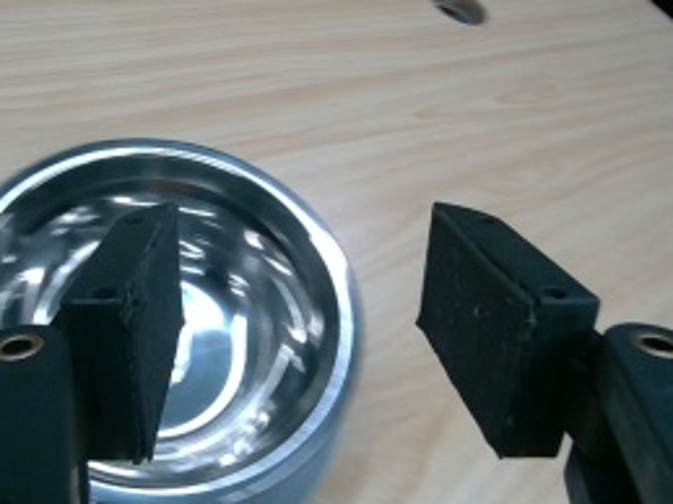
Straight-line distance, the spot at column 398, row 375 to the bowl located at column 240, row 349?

about 7.5 centimetres

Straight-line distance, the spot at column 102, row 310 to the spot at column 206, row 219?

about 15.8 centimetres

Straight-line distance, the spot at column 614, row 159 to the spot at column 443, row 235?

about 36.3 centimetres

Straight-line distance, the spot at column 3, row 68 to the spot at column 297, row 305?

about 19.6 centimetres

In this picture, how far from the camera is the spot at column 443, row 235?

about 10.8 centimetres

